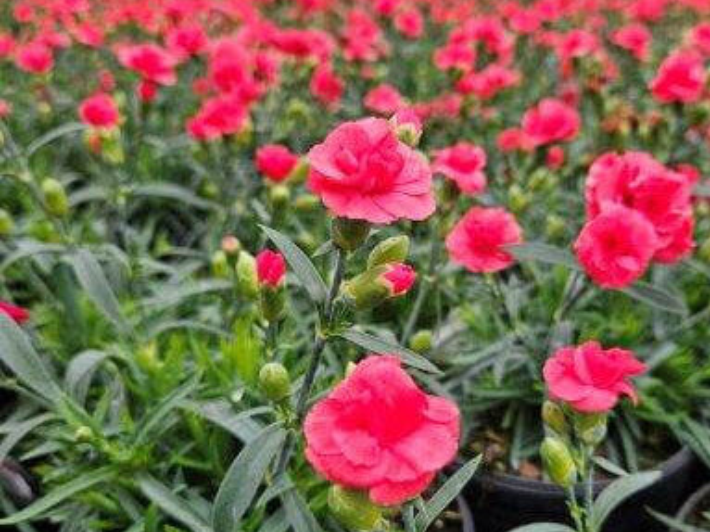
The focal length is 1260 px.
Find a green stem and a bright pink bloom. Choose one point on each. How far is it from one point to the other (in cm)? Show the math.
Green stem: at (321, 336), depth: about 45.3 cm
Bright pink bloom: at (382, 432), depth: about 38.3 cm
Difference in the image plane: about 3.6 cm
Depth difference = 45.3 - 38.3 = 7.0 cm
Total distance = sqrt(difference in the image plane^2 + depth difference^2) = sqrt(3.6^2 + 7.0^2) = 7.9 cm
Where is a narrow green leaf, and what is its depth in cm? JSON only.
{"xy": [241, 488], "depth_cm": 46.5}
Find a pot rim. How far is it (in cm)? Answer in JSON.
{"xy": [557, 490], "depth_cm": 62.9}
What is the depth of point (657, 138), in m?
0.802
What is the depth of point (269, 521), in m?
0.541
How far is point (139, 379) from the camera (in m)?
0.627
